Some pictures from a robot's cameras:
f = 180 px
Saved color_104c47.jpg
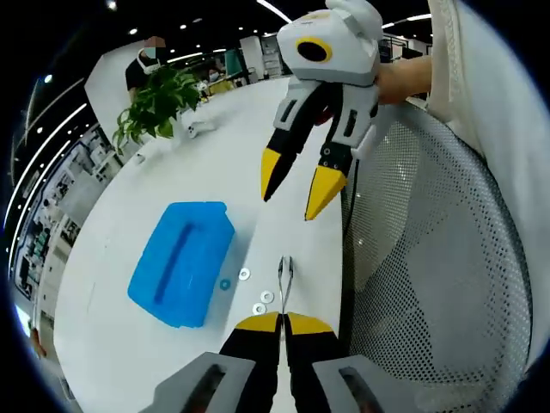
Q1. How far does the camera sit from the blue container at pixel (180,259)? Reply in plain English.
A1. About 25.0 cm from the camera.

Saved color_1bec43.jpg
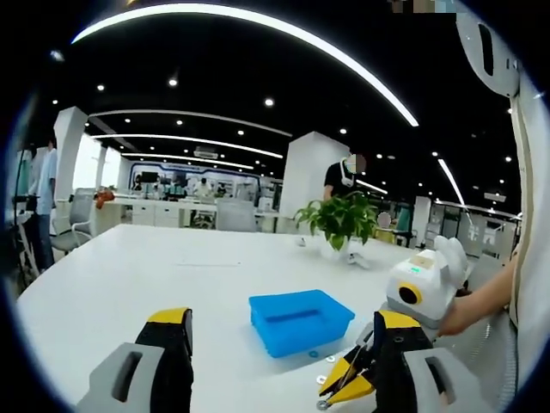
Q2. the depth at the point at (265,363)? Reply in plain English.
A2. Its depth is about 21.1 cm.

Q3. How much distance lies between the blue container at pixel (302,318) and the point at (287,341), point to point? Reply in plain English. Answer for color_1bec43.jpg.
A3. I'd say 12.5 cm.

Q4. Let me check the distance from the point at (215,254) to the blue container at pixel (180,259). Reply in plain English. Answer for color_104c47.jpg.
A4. It's about 8.4 cm.

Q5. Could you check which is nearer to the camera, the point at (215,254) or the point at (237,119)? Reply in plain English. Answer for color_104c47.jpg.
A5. It's the point at (215,254).

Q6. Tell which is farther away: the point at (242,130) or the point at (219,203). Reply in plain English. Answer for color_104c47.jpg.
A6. Looks like the point at (242,130).

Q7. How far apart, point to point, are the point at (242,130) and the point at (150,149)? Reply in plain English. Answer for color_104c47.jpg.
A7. roughly 61.0 cm

